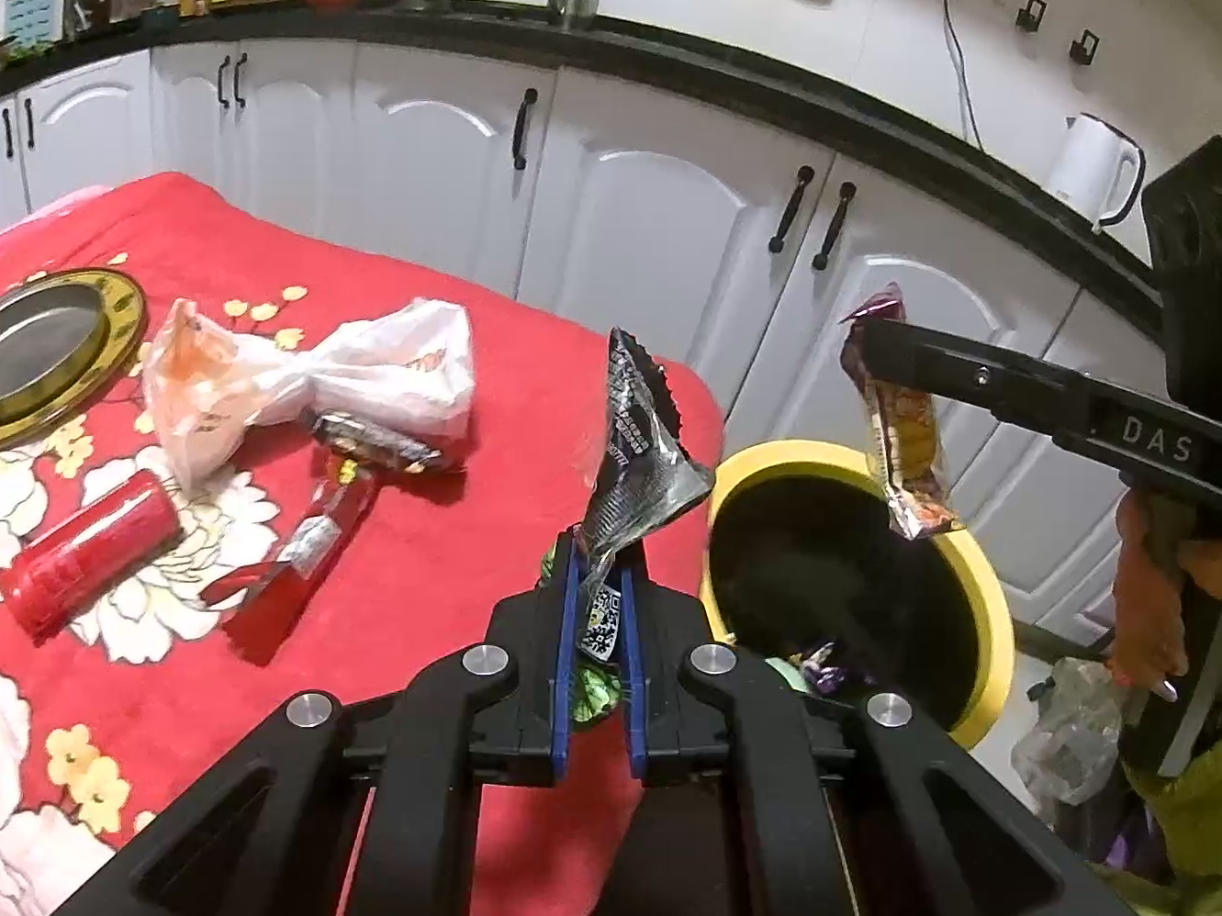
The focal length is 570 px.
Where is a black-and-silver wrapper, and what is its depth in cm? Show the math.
Location: (639, 459)
Edge pixels: (598, 471), (710, 489)
Apparent size = √((710 - 598)² + (489 - 471)²) = 113 px
Physical size ≈ 2.2 cm
Distance = focal length × physical size / apparent size = 570 × 2.2 / 113 = 11.1 cm
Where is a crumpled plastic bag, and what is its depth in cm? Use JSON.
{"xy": [336, 376], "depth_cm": 24.4}
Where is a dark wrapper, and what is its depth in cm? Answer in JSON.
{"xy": [373, 441], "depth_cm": 23.5}
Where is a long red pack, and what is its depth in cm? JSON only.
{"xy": [299, 560], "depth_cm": 18.5}
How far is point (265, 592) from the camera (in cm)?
17.1
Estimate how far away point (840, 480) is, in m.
0.43
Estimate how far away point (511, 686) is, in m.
0.08
